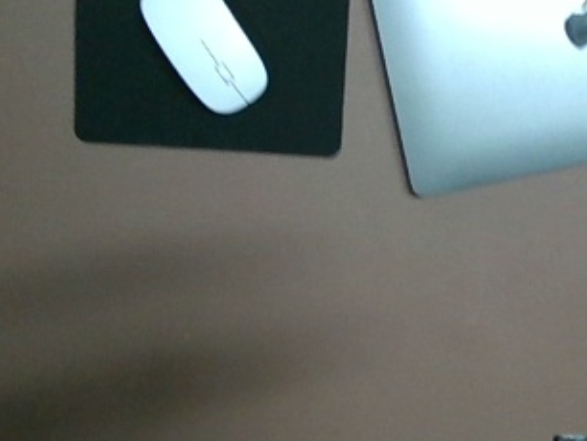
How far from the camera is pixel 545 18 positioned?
1.745 ft

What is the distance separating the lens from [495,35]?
1.767 ft

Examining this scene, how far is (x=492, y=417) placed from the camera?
2.002ft

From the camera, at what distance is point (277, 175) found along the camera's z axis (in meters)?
0.59

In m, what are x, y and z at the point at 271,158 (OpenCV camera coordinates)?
(-0.016, -0.049, 0.583)

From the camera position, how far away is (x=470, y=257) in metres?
0.58

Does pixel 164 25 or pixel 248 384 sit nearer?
pixel 164 25

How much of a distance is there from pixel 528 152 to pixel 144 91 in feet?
0.98

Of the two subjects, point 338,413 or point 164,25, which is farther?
point 338,413

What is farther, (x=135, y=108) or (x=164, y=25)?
(x=135, y=108)

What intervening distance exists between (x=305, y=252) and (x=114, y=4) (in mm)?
239

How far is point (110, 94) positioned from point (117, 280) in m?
0.15

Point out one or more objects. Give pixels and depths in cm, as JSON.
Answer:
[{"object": "white mouse", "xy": [200, 37], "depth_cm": 54.8}]

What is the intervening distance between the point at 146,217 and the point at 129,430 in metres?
0.18

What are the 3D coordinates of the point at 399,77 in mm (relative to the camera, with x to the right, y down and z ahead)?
(81, -108, 553)

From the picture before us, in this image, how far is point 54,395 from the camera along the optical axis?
0.64 m

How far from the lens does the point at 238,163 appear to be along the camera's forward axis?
1.926 ft

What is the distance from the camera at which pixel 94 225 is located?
610mm
